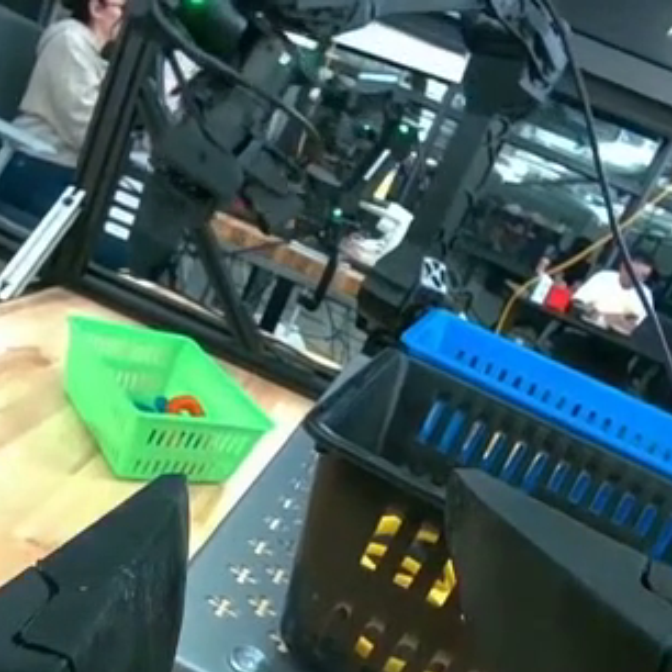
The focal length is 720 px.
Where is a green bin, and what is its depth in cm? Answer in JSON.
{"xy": [178, 451], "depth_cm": 47.3}
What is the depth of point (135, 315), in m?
0.785
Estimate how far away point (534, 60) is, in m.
0.628
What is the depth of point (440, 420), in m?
0.226
